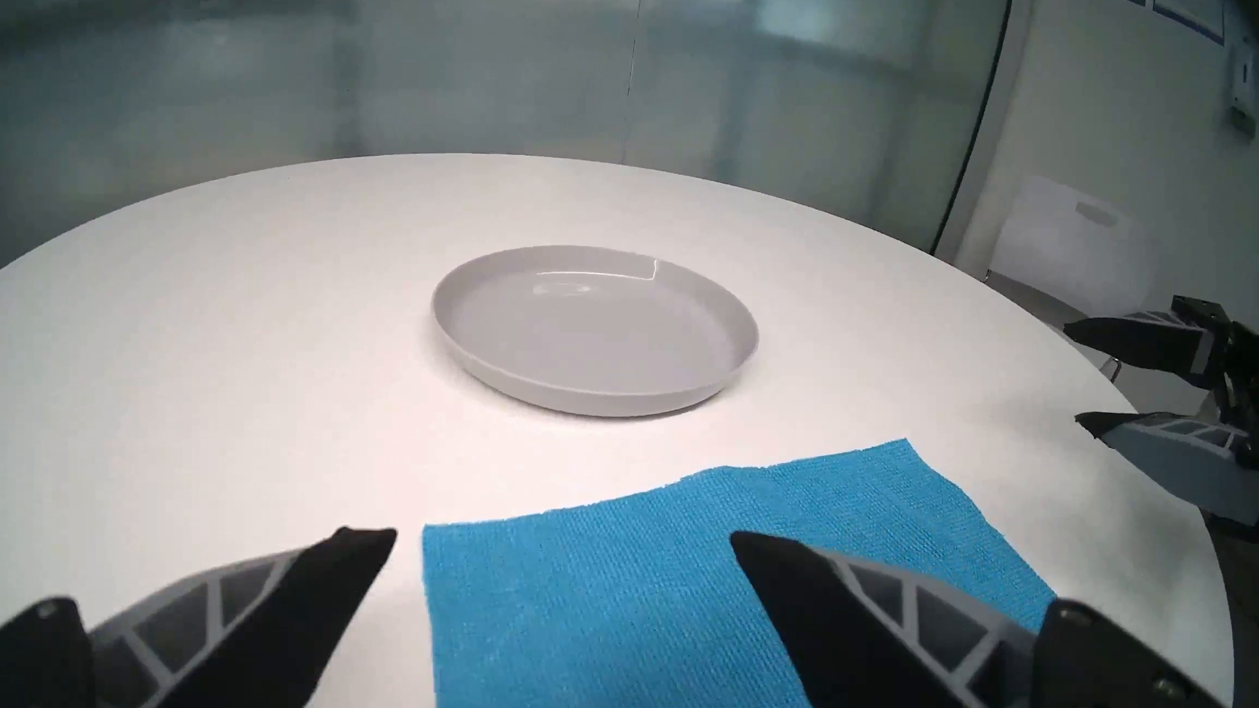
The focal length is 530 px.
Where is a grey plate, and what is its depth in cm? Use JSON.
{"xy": [585, 329], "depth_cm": 31.7}
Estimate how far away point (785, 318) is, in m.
0.363
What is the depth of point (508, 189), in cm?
57.8
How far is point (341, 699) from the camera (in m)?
0.136
